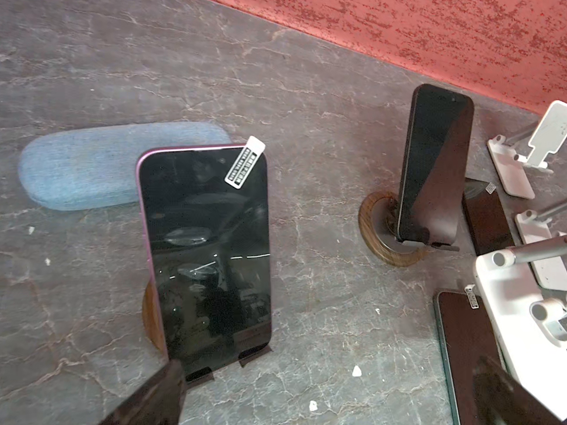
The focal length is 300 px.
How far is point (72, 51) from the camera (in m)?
0.319
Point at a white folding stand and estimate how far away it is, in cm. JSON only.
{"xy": [561, 117], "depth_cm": 45.1}
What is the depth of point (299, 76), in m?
0.438
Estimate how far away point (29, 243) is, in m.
0.227
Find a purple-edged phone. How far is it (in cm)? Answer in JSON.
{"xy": [207, 239], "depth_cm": 17.8}
